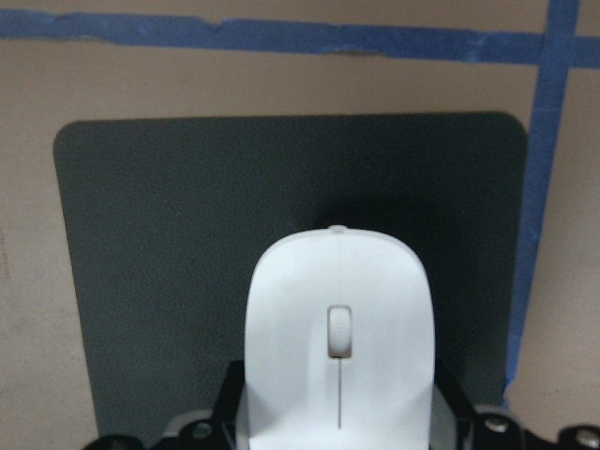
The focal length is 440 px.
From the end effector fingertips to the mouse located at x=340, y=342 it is 34 millimeters.
